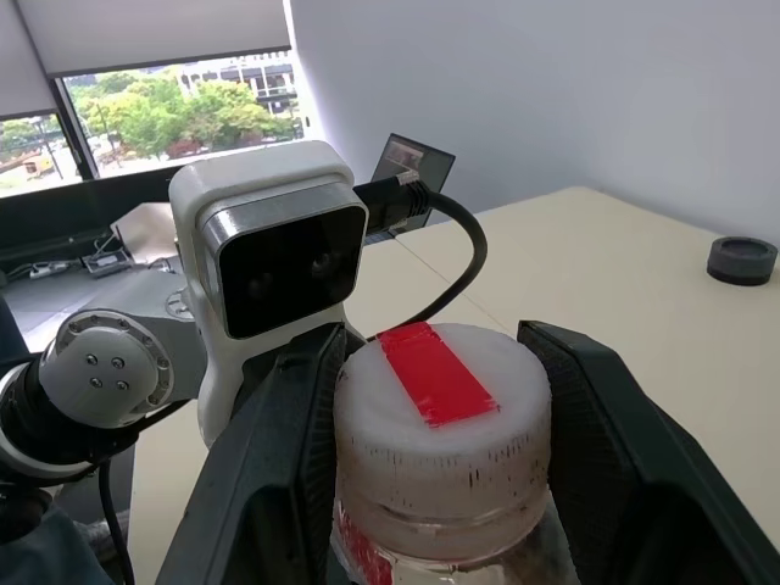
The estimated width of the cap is 3 centimeters.
